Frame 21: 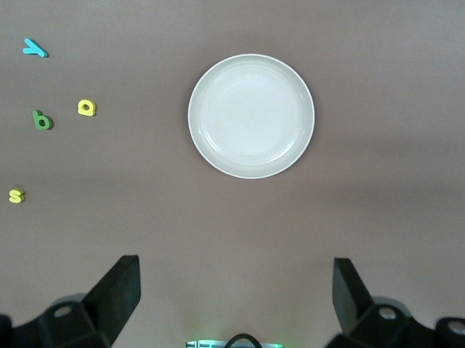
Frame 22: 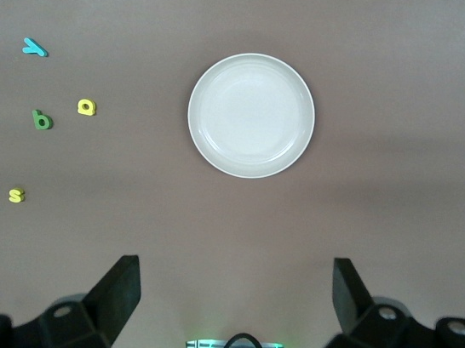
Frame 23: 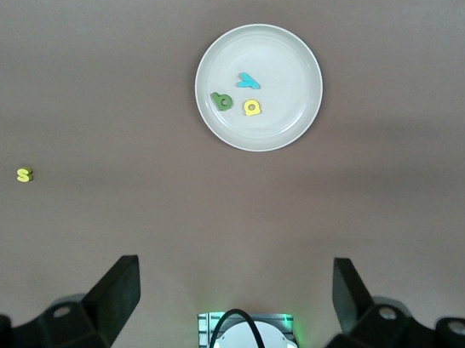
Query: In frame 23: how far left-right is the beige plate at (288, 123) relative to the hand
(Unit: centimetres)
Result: right by 5.9
